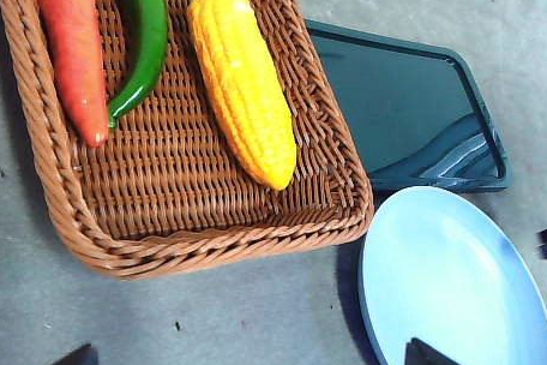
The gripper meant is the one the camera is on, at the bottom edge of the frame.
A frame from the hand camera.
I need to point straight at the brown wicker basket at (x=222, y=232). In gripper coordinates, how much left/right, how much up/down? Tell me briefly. Shift 1.8cm left and 3.6cm down.
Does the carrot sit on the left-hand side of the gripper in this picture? Yes.
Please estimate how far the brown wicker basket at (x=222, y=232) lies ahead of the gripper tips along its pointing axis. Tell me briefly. Still 17.0cm.
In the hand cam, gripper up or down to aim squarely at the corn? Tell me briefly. Nudge it up.
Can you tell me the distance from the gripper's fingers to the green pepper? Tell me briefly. My estimate: 27.9cm.
